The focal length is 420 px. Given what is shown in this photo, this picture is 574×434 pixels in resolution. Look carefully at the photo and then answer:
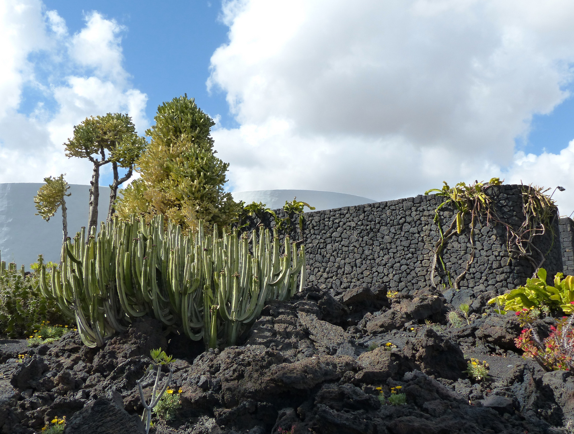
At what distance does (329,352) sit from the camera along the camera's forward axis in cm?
374

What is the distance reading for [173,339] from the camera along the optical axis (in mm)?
4203

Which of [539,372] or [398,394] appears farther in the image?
[539,372]

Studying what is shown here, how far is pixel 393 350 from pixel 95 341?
272 centimetres

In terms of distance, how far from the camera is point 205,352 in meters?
3.43

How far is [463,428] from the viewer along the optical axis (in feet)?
7.89

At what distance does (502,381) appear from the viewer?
3.23 m

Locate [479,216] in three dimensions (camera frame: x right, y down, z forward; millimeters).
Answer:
(3726, -4, 8188)

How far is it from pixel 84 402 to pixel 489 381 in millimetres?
3048

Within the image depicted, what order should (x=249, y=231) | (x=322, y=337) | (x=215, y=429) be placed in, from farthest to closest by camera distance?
(x=249, y=231) → (x=322, y=337) → (x=215, y=429)

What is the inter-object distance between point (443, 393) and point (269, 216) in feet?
26.2

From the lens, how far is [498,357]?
3.95m

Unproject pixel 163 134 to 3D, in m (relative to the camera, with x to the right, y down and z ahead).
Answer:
(-2.58, -1.73, 8.82)

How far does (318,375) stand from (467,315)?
3.12m

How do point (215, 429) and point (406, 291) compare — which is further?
point (406, 291)

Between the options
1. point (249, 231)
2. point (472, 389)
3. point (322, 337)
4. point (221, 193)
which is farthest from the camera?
point (249, 231)

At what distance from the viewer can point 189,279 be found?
3961 millimetres

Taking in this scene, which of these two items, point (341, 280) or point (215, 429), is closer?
point (215, 429)

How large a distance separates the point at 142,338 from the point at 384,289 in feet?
10.8

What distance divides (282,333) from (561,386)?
2236 mm

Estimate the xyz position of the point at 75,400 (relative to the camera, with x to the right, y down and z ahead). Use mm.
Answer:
(-1475, 1280, 2939)

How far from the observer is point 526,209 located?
8.05 meters

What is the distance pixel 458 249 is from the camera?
329 inches
